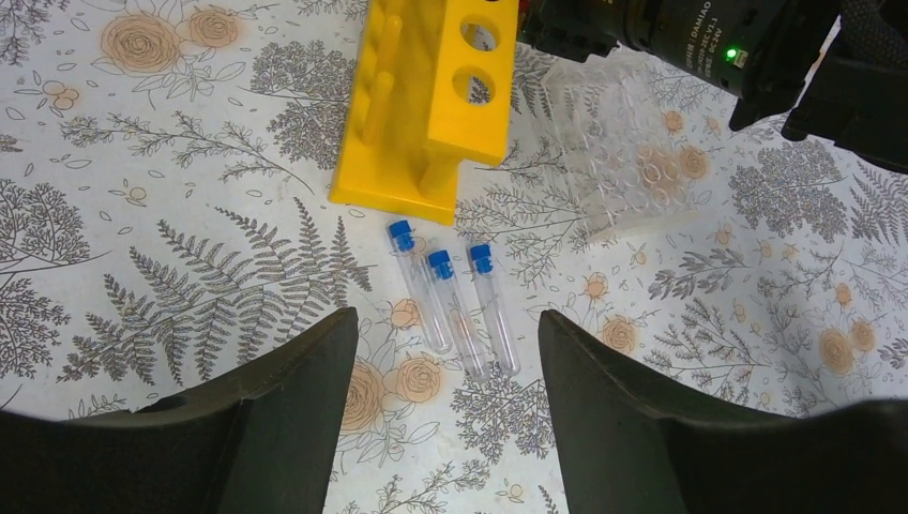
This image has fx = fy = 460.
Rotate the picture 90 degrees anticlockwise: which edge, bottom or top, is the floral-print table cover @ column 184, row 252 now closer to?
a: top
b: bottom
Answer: b
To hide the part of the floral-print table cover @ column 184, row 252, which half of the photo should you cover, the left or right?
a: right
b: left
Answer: b
